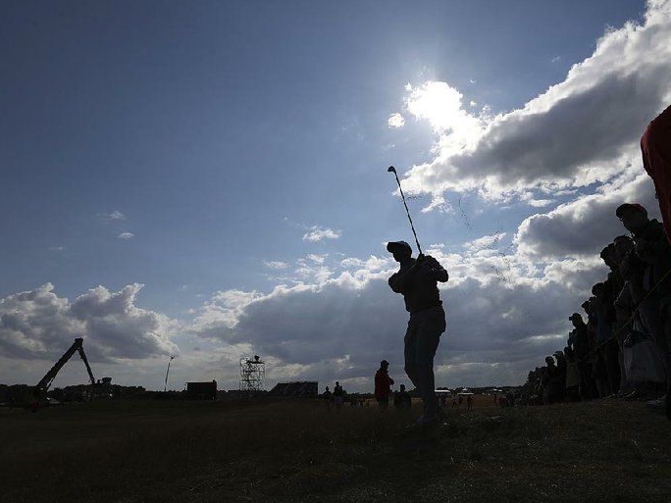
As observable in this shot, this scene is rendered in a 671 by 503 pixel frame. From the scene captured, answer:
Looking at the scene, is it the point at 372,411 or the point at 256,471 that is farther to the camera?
the point at 372,411

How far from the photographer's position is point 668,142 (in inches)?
82.8

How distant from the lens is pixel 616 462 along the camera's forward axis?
3.58 meters

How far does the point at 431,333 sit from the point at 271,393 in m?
74.9

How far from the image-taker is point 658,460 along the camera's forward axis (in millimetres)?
3615

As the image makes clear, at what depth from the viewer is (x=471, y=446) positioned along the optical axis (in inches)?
180

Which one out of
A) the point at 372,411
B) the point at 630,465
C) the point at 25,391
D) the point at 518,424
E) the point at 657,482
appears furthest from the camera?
the point at 25,391

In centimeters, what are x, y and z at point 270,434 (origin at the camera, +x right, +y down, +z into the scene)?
(-76, 214, 581)

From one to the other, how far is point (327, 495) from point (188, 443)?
10.5 feet

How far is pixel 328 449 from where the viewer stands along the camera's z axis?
4859 mm

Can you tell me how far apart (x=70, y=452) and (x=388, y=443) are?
407cm

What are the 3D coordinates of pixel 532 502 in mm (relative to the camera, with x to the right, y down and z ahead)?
(1090, 1389, 2683)

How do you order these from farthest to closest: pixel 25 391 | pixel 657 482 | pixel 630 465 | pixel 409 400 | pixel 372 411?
pixel 25 391 → pixel 409 400 → pixel 372 411 → pixel 630 465 → pixel 657 482

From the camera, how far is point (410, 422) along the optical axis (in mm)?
6388

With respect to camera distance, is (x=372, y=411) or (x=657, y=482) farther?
(x=372, y=411)

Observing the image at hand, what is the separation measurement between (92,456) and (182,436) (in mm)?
1097

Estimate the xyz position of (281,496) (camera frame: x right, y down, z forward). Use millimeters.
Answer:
(-371, 1687, 3413)

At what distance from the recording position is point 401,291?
267 inches

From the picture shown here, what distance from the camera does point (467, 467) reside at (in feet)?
12.3

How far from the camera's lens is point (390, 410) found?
749cm

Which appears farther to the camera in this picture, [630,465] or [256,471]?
[256,471]

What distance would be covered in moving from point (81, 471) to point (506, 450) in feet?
13.6

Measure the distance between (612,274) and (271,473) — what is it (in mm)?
7520
